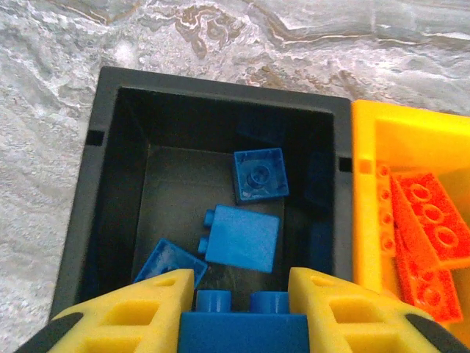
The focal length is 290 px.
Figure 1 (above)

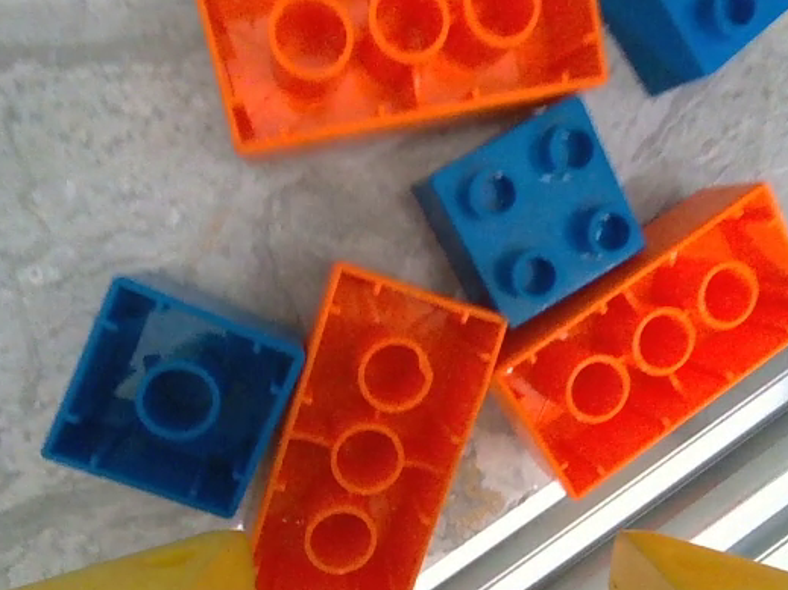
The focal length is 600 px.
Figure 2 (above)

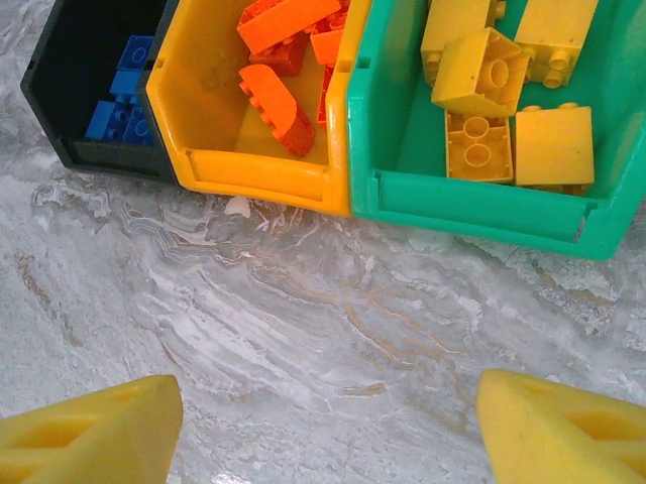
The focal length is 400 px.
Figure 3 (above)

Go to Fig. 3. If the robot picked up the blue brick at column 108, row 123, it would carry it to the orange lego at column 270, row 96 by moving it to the right in the frame.
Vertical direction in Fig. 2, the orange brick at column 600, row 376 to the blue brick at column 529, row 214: up.
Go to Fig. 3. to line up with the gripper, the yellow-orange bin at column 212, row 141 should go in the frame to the right.
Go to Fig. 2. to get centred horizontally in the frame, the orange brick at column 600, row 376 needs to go left.
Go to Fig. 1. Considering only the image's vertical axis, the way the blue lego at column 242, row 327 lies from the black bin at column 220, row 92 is down.
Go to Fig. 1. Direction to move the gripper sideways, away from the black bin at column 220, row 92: right.
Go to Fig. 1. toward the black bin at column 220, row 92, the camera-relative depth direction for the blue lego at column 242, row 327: farther
